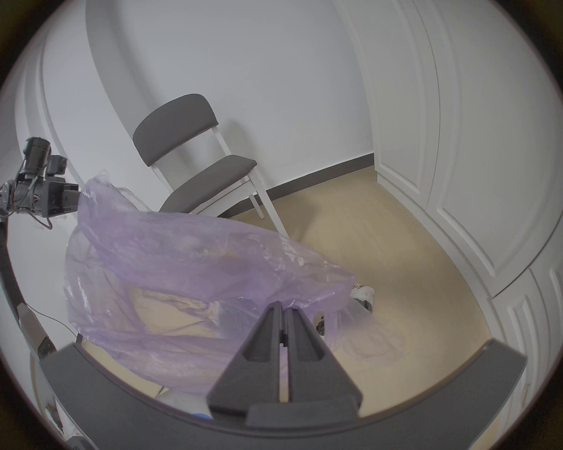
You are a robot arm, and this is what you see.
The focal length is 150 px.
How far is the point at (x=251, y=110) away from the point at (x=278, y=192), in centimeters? The real-world distance between the point at (x=251, y=110) and the point at (x=278, y=192) is approximately 53.6 centimeters.
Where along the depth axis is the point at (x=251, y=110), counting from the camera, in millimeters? In camera coordinates, the point at (x=251, y=110) has a depth of 690 millimeters.
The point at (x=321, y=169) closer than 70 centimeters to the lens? no
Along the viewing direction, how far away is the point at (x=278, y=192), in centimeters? The camera sees the point at (x=278, y=192) at a depth of 102.5 centimeters.
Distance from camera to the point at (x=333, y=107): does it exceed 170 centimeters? no
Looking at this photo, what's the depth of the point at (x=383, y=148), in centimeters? The estimated depth of the point at (x=383, y=148) from the camera is 59.3 centimeters.
